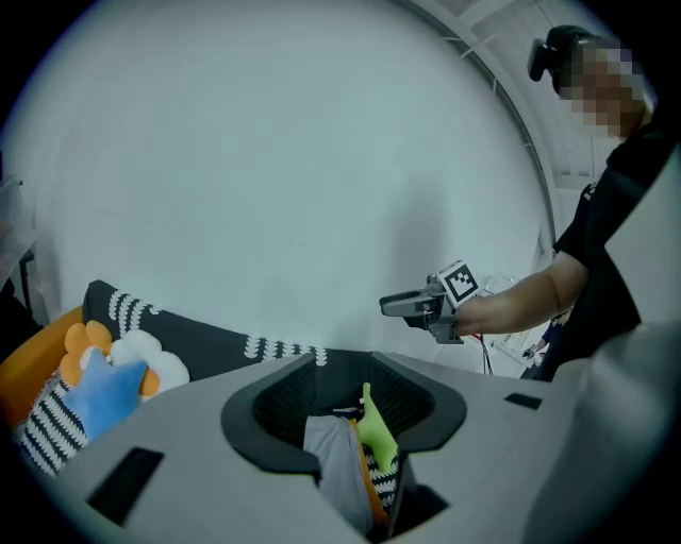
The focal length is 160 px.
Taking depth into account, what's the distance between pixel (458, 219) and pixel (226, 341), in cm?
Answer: approximately 113.9 cm
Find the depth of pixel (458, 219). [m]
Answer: approximately 0.683 m
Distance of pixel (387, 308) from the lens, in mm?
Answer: approximately 314 mm
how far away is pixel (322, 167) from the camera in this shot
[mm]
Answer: approximately 461 mm
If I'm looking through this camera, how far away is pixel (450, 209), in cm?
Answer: approximately 65.3 cm
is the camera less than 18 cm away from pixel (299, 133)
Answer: no
